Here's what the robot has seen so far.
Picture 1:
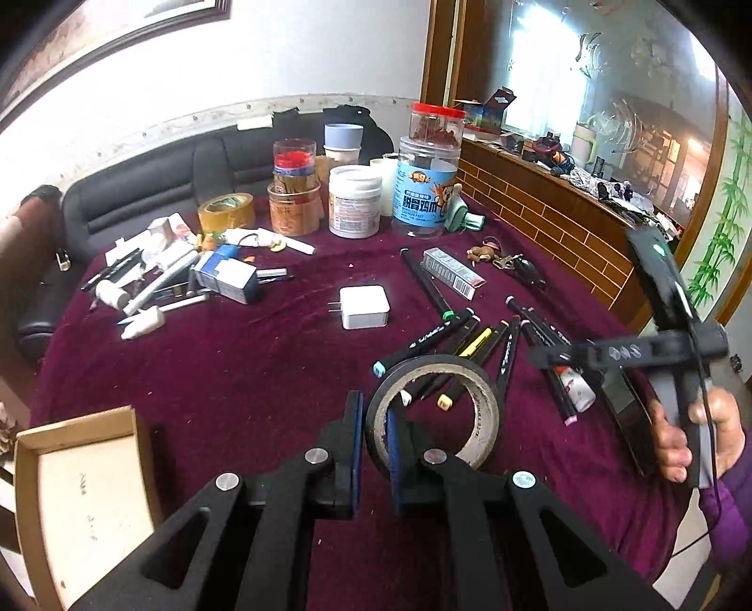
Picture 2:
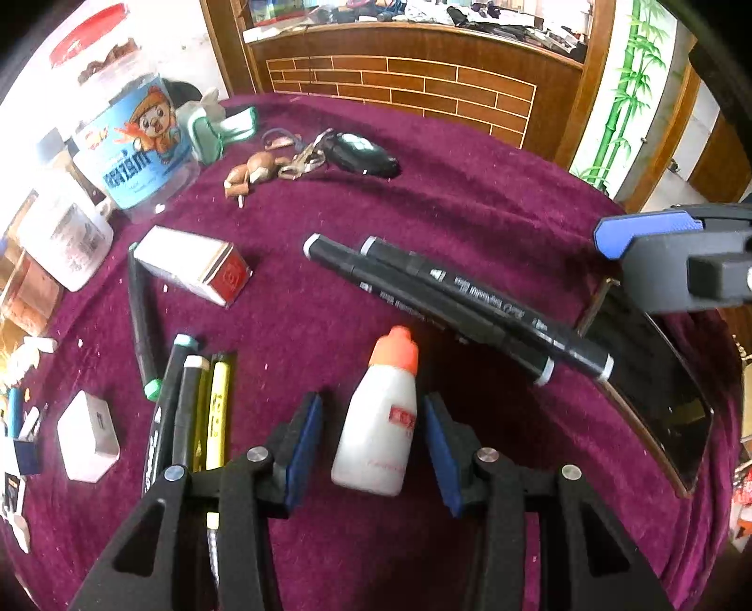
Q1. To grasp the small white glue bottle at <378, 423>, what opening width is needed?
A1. 1 inch

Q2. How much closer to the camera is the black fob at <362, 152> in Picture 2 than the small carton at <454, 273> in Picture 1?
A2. 7 inches

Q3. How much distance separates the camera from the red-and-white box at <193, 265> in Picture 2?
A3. 6 inches

